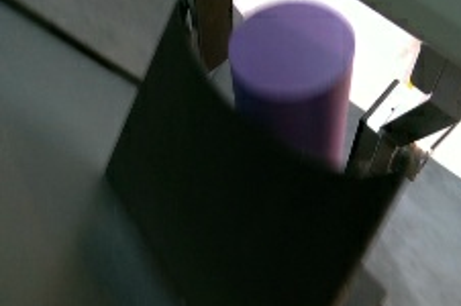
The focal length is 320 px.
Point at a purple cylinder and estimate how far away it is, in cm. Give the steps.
Position in the image: (290, 62)
Edges: (234, 76), (348, 87)
Span in the image = sqrt((348 - 234)^2 + (87 - 76)^2) = 115 px
Actual span ≈ 4.2 cm
Distance = focal length * actual span / span in the image = 320 * 4.2 / 115 = 11.7 cm
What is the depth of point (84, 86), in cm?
24.6
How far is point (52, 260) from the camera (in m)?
0.093
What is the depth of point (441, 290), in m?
0.302
